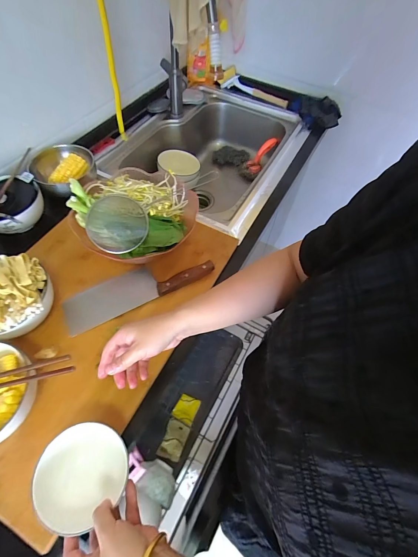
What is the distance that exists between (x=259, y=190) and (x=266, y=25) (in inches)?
28.33

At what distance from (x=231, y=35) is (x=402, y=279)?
3.625 ft

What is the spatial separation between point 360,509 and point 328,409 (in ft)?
0.182

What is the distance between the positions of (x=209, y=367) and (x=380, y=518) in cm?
65.8

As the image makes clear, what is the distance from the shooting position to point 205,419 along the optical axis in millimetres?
733

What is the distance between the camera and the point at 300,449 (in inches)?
7.99

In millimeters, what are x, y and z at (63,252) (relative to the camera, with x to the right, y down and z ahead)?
(-307, -54, 595)

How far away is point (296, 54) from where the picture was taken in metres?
1.151

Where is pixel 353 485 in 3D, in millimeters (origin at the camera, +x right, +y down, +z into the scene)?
(86, 123, 167)

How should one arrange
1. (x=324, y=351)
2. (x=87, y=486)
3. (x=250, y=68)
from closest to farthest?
(x=324, y=351) → (x=87, y=486) → (x=250, y=68)

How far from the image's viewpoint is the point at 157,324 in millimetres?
373

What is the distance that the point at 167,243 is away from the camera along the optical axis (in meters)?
0.533

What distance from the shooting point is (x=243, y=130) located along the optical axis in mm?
1035

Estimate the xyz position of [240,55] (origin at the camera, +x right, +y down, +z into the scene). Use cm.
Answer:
(11.5, -82.2, 103.6)

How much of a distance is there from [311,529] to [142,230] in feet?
1.621

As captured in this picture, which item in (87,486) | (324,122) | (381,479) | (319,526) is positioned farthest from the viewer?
(324,122)

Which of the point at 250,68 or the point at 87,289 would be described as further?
the point at 250,68

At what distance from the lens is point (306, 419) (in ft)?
0.691

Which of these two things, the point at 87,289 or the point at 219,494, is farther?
the point at 87,289

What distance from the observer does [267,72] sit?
1156 millimetres

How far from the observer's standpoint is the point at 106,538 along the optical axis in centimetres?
28.9

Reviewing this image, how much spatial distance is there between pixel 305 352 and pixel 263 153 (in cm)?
93.4
